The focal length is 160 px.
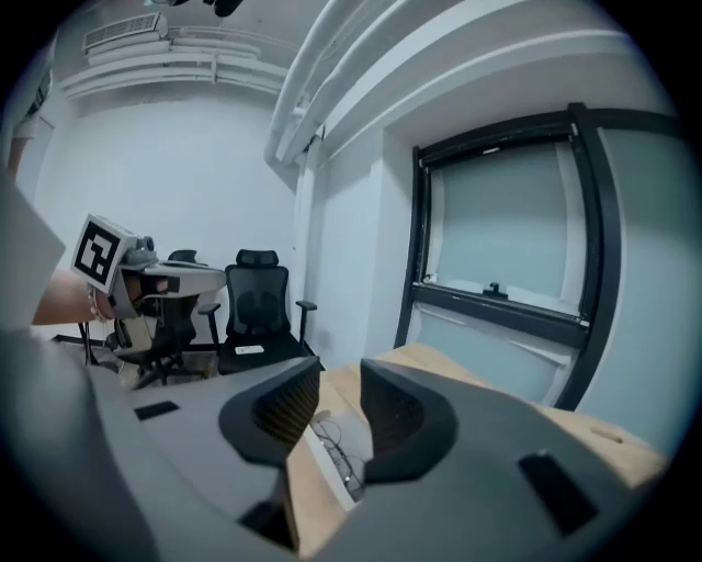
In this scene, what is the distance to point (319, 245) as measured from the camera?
1461 millimetres

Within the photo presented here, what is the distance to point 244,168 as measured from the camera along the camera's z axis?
49.82 inches

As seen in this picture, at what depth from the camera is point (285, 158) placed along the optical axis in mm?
1351

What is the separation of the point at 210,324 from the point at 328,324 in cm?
84.5

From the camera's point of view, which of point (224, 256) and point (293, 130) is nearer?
point (293, 130)

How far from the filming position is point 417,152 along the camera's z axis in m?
0.823

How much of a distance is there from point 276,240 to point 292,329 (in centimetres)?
86.9

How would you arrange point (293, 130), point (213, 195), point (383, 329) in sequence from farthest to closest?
point (213, 195) > point (293, 130) > point (383, 329)

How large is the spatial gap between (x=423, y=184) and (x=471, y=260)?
50.9cm

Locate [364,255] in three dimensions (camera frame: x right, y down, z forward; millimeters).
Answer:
(106, -139, 876)

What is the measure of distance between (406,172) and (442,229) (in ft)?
1.296

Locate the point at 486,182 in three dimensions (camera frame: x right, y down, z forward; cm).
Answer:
(70.0, -48.7, 59.8)

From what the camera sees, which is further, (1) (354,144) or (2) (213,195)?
(2) (213,195)

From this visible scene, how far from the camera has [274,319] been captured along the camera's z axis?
4.099 ft

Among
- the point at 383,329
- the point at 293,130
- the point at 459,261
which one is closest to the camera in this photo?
the point at 459,261

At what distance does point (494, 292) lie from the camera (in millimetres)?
595

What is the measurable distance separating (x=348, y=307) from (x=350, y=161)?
102.7 centimetres

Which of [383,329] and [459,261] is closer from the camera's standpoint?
[459,261]

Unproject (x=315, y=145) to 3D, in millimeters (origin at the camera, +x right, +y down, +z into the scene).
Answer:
(-237, -1093, 1104)

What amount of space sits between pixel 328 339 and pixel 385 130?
1.511 m

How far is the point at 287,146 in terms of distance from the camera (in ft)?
3.865

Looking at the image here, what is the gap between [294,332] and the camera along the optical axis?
1394 mm

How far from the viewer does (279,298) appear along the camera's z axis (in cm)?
130.6
